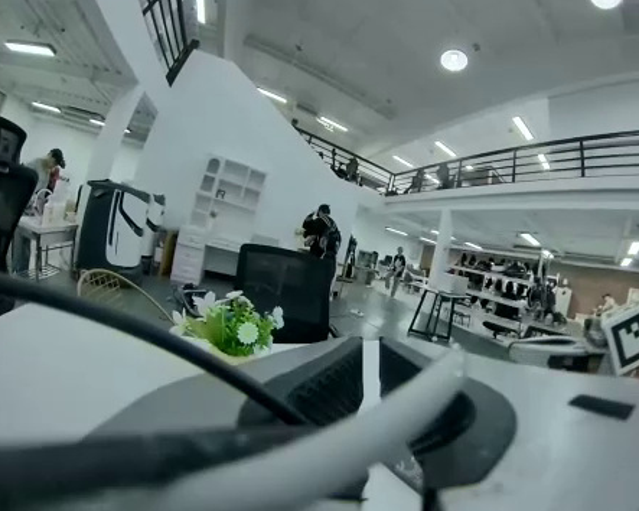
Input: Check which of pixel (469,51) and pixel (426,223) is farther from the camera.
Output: pixel (426,223)
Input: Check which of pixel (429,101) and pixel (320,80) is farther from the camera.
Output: pixel (320,80)
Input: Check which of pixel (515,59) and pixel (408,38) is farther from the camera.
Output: pixel (408,38)
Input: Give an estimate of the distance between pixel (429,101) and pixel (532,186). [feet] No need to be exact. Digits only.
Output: 13
